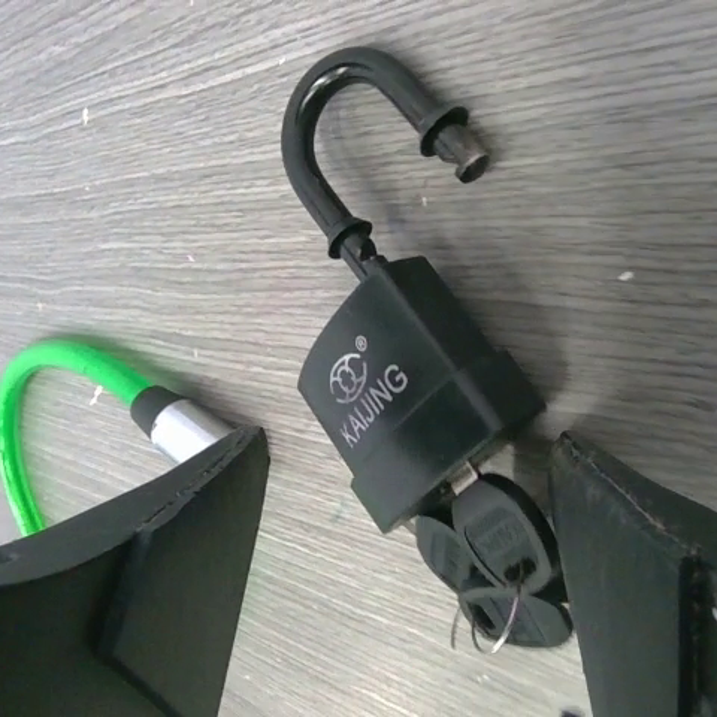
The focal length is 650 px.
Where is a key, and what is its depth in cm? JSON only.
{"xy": [501, 523], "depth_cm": 14.5}
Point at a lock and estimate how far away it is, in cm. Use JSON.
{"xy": [417, 395], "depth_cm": 14.1}
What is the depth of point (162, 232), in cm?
23.3
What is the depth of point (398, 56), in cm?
15.4
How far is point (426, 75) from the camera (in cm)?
15.0
